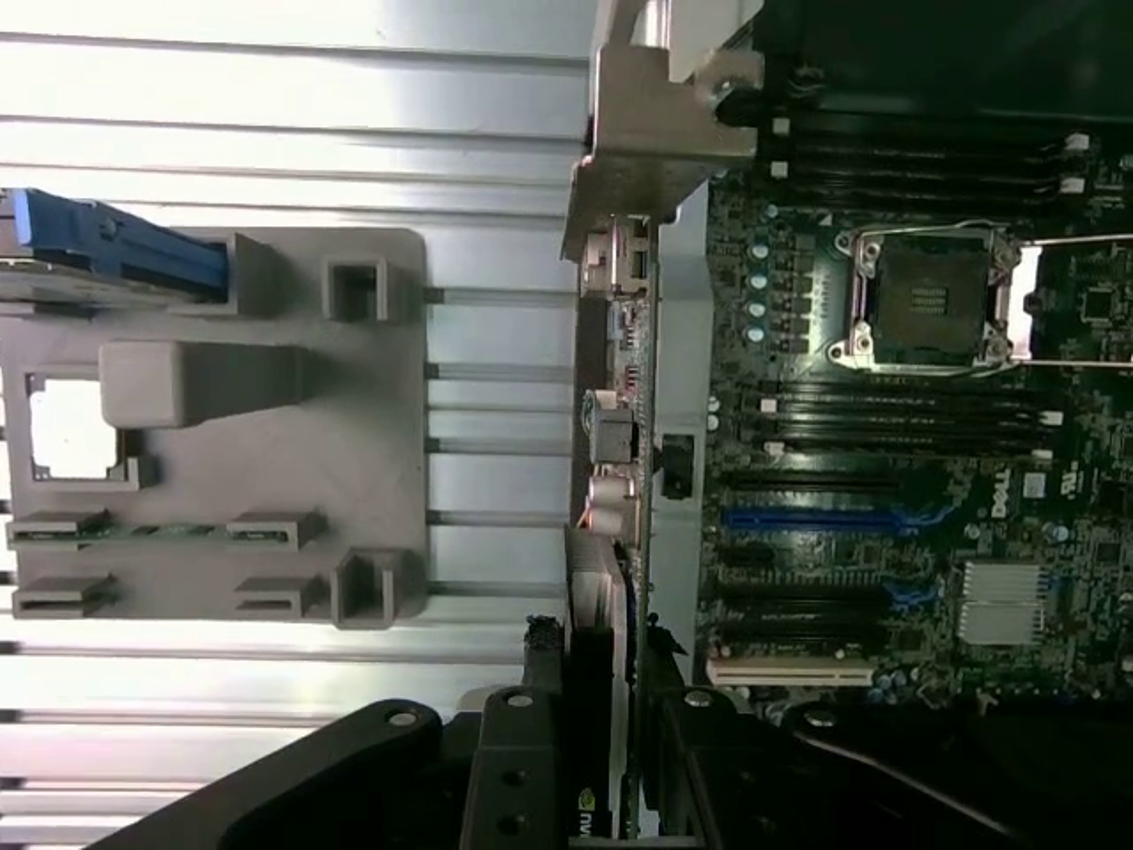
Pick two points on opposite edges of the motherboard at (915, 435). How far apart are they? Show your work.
Actual size ≈ 29.9 cm
Edges: (915, 135), (915, 702)
Apparent size = 702 - 135 = 567 px
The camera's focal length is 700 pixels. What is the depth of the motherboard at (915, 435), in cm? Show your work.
Depth = focal length · actual size / apparent size = 700 · 29.9 / 567 = 36.9 cm
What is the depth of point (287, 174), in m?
0.358
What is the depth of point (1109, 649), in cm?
38.2
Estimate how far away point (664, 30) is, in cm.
20.1
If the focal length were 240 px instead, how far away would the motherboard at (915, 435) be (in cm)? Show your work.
Depth = focal length · actual size / apparent size = 240 · 29.9 / 567 = 12.7 cm
